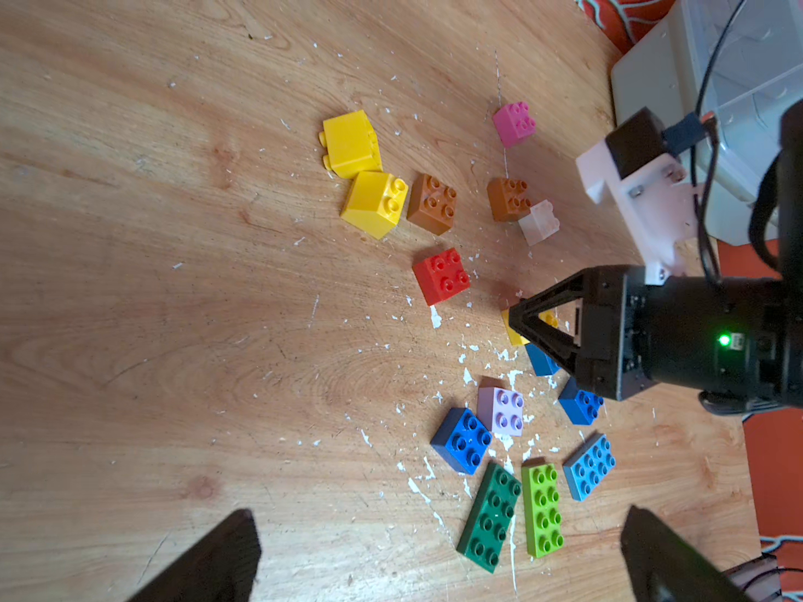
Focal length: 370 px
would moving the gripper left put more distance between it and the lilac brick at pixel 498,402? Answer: yes
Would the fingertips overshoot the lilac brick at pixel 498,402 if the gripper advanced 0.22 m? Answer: yes
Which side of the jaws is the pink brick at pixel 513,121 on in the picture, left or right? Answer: right
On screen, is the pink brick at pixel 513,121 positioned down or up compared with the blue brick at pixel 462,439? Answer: up
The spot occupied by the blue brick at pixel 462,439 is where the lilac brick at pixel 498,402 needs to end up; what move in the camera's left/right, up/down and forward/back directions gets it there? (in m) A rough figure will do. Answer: 0.03 m left / 0.02 m down / 0.03 m back
